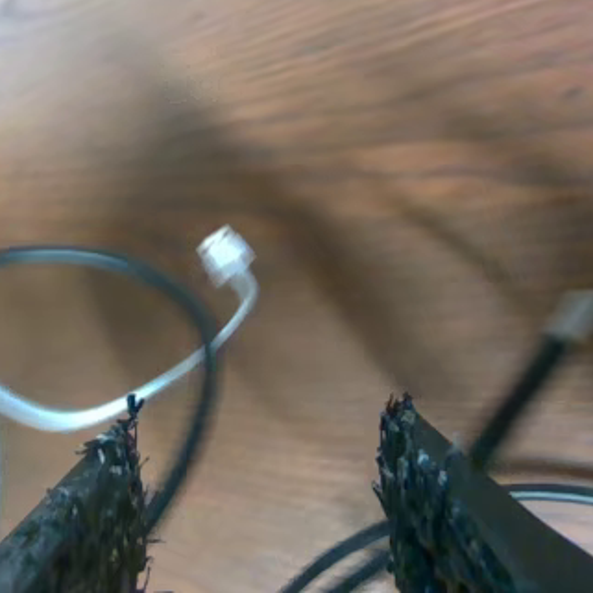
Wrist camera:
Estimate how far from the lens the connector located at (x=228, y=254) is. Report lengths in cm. approximately 27.5 cm
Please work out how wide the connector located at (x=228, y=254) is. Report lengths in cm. approximately 2.2 cm
